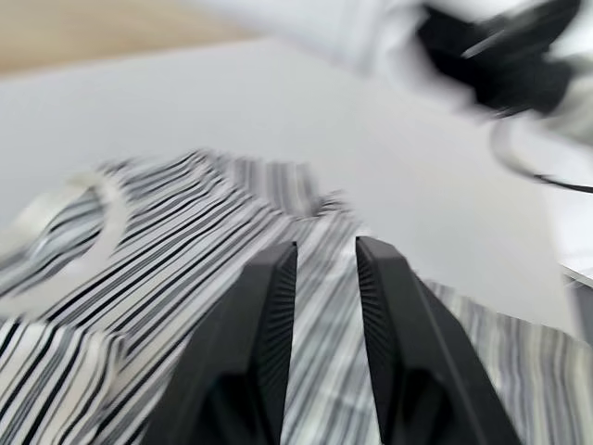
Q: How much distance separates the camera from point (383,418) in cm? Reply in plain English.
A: It's 6.4 cm away.
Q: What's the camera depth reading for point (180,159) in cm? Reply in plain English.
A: Point (180,159) sits about 30.4 cm away.
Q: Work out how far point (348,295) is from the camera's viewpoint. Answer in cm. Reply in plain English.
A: 24.1 cm or so.
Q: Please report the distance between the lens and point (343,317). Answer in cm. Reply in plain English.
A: Point (343,317) sits about 22.6 cm away.
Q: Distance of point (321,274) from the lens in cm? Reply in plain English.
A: 24.9 cm from the camera.
